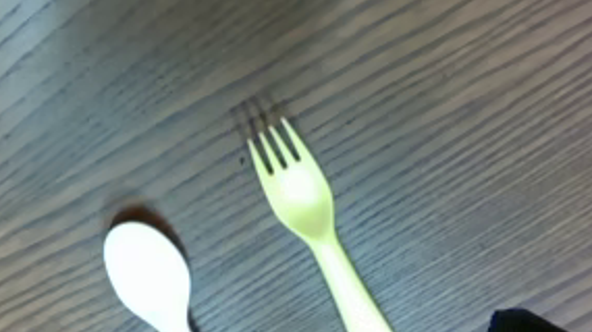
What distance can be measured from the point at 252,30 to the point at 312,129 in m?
0.05

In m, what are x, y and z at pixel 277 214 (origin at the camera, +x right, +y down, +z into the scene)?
(-0.009, 0.021, 0.298)

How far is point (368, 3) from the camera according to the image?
10.73 inches

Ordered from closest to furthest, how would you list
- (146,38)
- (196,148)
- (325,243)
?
(146,38), (196,148), (325,243)

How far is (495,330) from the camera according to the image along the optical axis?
10.2 cm

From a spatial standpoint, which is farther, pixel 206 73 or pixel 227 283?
pixel 227 283

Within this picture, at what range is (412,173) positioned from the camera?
30.3 cm

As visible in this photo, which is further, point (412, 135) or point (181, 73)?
point (412, 135)

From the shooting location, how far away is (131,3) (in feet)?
0.83

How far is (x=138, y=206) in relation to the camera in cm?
28.4

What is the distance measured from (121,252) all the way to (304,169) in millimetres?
84

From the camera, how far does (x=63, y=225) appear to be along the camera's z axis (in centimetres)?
28.1

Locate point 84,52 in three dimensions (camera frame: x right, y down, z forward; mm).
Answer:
(-84, -45, 256)

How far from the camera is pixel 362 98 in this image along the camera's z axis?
0.939 feet

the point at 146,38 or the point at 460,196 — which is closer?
the point at 146,38

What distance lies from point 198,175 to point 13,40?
0.10 meters

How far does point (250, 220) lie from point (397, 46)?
0.10 meters

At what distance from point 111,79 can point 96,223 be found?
2.52 inches

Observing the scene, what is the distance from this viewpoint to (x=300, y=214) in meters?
0.29

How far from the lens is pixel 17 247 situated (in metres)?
0.28

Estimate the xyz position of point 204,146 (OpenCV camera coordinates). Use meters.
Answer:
(-0.038, -0.008, 0.280)

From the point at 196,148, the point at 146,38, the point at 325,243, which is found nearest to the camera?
the point at 146,38

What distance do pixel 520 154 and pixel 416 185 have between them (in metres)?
0.04
